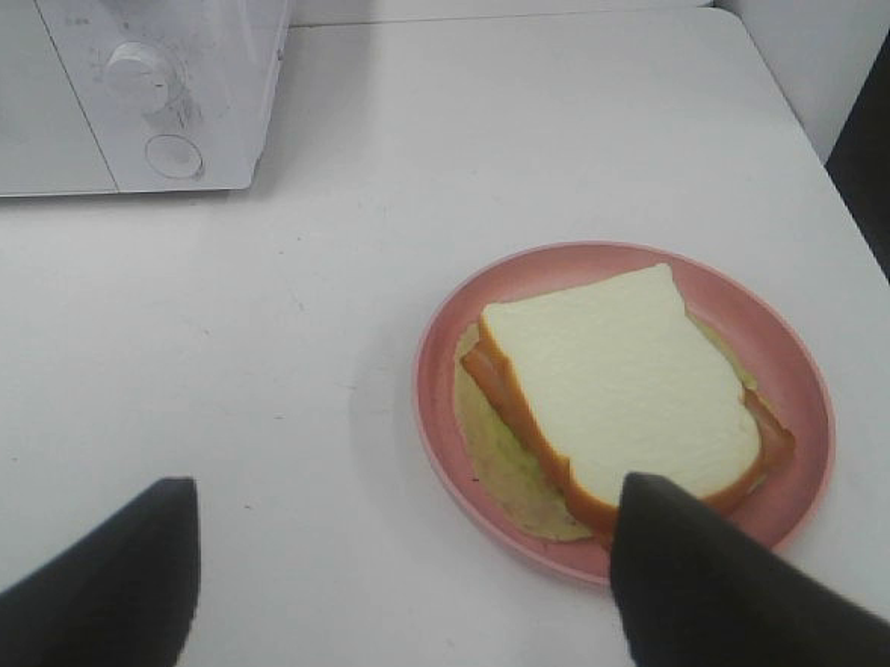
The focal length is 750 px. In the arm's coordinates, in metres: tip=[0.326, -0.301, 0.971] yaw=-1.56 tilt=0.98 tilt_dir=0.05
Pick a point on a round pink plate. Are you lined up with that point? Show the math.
Round pink plate: at (445, 347)
Spot straight below the gripper: below the picture
Gap right in the picture ≈ 0.015 m
Gap up in the picture ≈ 0.192 m
Picture right, in the arm's axes = (cos(yaw), sin(yaw)) = (cos(-1.56), sin(-1.56)) = (0.011, -1.000)
Picture up, in the arm's axes = (-sin(yaw), cos(yaw)) = (1.000, 0.011)
Move = gap right * picture right + gap up * picture up = 0.015 * (0.011, -1.000) + 0.192 * (1.000, 0.011) = (0.192, -0.013) m
New position = tip + move = (0.326, -0.301) + (0.192, -0.013) = (0.518, -0.314) m
Length of the move = sqrt(0.192^2 + (-0.013)^2) = 0.192 m
Lined up (within 0.02 m)? 0.192 >= 0.02, so no
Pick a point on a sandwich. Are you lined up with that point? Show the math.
Sandwich: at (618, 390)
Spot straight below the gripper: below the picture
Gap right in the picture ≈ 0.095 m
Gap up in the picture ≈ 0.141 m
Picture right, in the arm's axes = (cos(yaw), sin(yaw)) = (cos(-1.56), sin(-1.56)) = (0.011, -1.000)
Picture up, in the arm's axes = (-sin(yaw), cos(yaw)) = (1.000, 0.011)
Move = gap right * picture right + gap up * picture up = 0.095 * (0.011, -1.000) + 0.141 * (1.000, 0.011) = (0.142, -0.093) m
New position = tip + move = (0.326, -0.301) + (0.142, -0.093) = (0.468, -0.394) m
Length of the move = sqrt(0.142^2 + (-0.093)^2) = 0.170 m
Lined up (within 0.02 m)? 0.170 >= 0.02, so no
